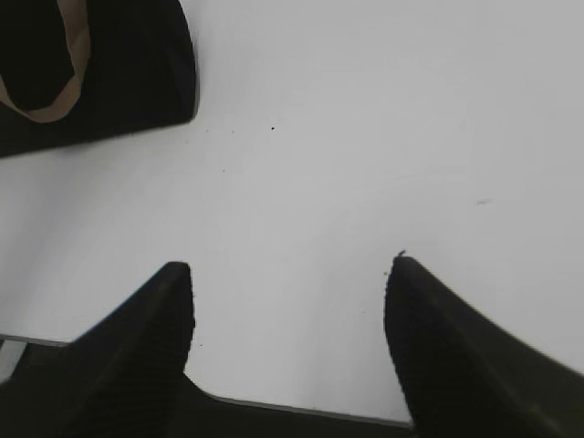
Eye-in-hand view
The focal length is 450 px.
Ranking the spot at pixel column 266, row 145 and the spot at pixel column 354, row 381 by distance from the camera, which comes out farther?
Answer:
Looks like the spot at pixel column 266, row 145.
Does the spot at pixel column 190, row 191 sit beyond the 66 cm mark from the camera? True or false?
Answer:
False.
What's the extra depth of the spot at pixel column 453, row 91 beyond the spot at pixel column 285, row 228?
Answer:
I'd say 6.6 cm.
How far is the spot at pixel column 29, row 106 from the spot at pixel column 354, row 381?
Answer:
About 38.9 cm, straight-line.
